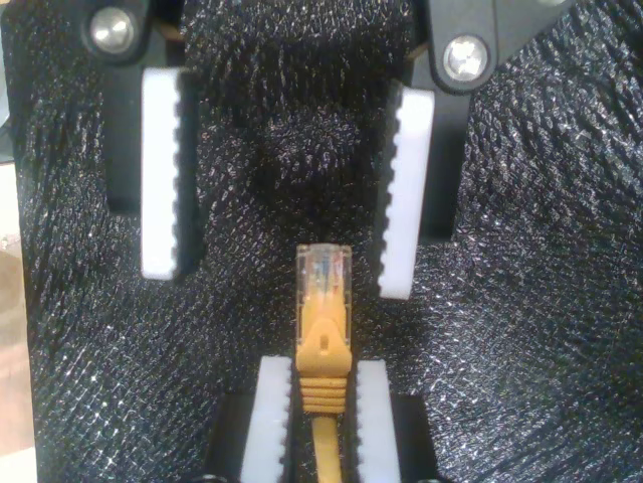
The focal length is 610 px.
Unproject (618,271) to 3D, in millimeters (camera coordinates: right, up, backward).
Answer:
(191, -21, -408)

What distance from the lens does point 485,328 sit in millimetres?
410

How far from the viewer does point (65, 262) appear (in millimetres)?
439

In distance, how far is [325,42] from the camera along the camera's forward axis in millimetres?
436

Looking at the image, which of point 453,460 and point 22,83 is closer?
point 453,460

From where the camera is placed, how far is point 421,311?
16.30 inches

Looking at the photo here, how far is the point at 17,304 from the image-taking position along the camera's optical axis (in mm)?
446

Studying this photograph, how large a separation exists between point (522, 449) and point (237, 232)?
23.7 centimetres

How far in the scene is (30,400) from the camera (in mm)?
435

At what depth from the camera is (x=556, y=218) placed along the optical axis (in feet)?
1.358

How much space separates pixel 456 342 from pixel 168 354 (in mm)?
197

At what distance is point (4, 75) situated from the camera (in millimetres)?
457

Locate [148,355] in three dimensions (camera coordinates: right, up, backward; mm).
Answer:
(-125, -81, -426)

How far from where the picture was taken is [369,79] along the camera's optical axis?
1.414ft

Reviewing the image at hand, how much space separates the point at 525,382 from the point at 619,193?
0.461ft

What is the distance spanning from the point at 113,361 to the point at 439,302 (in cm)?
23.0

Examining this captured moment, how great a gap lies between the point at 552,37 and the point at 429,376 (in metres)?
0.244

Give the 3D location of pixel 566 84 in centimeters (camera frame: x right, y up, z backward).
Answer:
(16.1, 10.5, -41.9)

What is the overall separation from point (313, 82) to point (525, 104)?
14.7 cm
